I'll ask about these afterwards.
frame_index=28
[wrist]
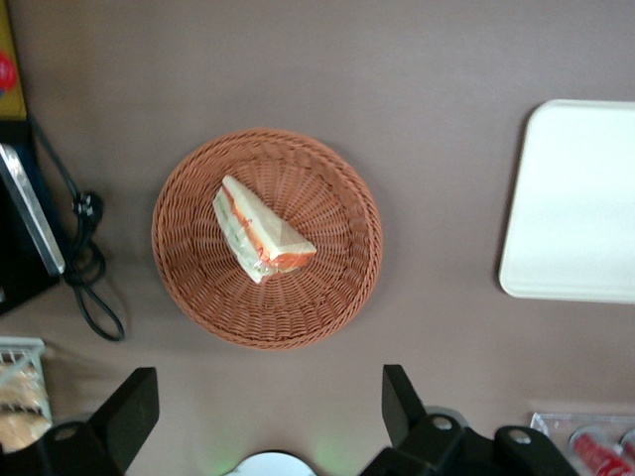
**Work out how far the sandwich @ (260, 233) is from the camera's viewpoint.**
about 17.0 inches

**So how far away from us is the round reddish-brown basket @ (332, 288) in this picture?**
about 21.4 inches

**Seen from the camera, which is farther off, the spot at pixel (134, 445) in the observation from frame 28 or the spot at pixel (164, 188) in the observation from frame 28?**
the spot at pixel (164, 188) in the observation from frame 28

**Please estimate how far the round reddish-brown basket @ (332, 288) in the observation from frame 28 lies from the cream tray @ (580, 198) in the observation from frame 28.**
about 13.9 inches

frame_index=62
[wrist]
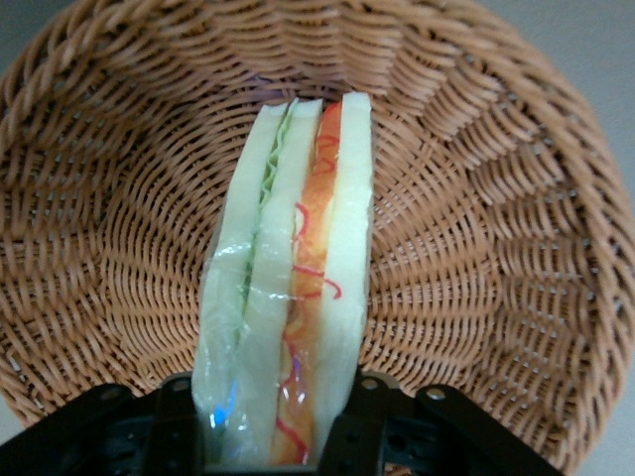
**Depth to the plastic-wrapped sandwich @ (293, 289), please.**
about 4.7 inches

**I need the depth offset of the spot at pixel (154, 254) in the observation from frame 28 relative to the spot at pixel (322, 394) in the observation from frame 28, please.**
about -4.6 inches

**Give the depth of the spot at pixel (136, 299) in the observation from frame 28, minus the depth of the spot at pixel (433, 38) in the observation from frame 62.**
17.2 inches

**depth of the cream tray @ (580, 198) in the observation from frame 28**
about 20.1 inches

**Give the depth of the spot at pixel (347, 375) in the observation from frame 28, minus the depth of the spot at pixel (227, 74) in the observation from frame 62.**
17.2 inches

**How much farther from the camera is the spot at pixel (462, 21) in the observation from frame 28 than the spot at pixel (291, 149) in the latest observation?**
12.2 inches

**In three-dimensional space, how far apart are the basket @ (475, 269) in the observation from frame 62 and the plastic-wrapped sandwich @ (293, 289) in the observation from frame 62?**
about 4.3 inches

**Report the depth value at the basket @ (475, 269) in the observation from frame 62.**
about 7.4 inches

